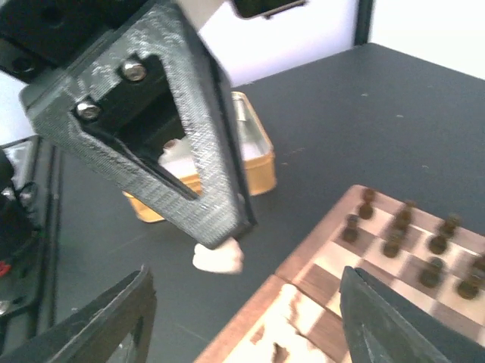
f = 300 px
[request] Left or right: which way must the jaws travel to line up with the dark brown chessmen at <366, 209>? Return JSON.
[reply] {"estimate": "right"}
[request] How far ahead of the fingertips, in the direction they point, is the dark brown chessmen at <366, 209> in mm? Return JSON.
[reply] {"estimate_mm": 177}
[request] How long is a straight line from the fingertips to the board at <314, 268> in mm? Return JSON.
[reply] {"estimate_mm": 183}
